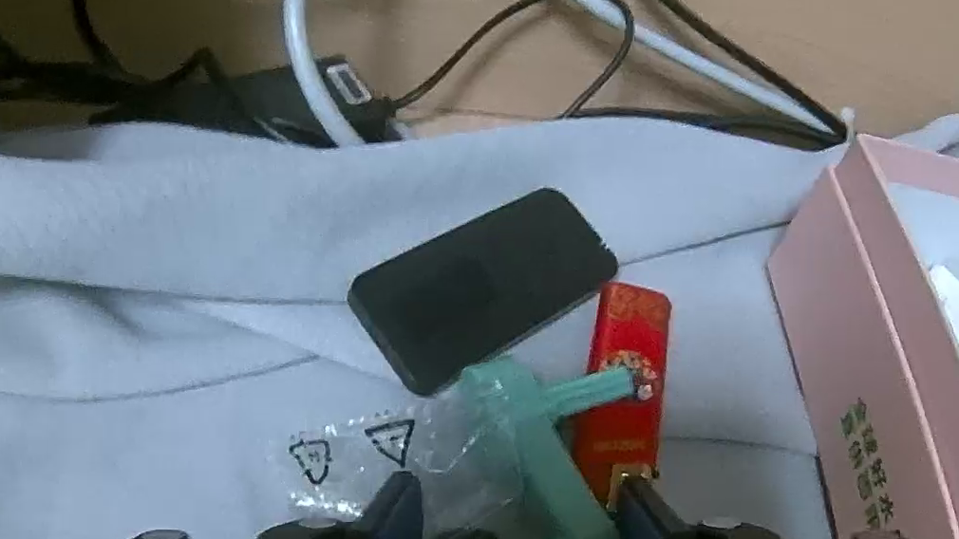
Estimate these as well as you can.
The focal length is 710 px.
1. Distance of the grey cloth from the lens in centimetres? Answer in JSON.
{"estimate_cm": 17.2}
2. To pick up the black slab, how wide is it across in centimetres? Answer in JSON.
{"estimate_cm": 3.9}
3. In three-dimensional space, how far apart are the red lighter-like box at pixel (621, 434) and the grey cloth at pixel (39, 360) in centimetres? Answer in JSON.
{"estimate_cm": 16.7}
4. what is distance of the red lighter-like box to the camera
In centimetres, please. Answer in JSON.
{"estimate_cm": 18.6}
